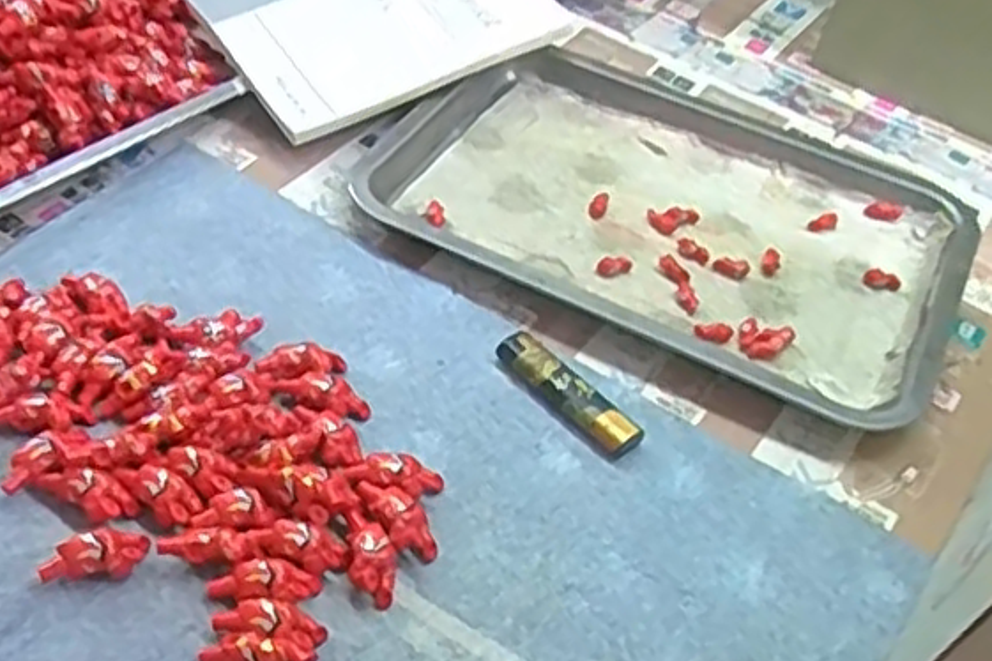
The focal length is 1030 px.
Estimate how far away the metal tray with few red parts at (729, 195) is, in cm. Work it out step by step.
Edge pixels: (415, 104), (951, 338)
Actual span: about 33.6 cm
Apparent span = sqrt((951 - 415)^2 + (338 - 104)^2) = 585 px
Depth = focal length * actual span / apparent span = 1030 * 33.6 / 585 = 59.2 cm
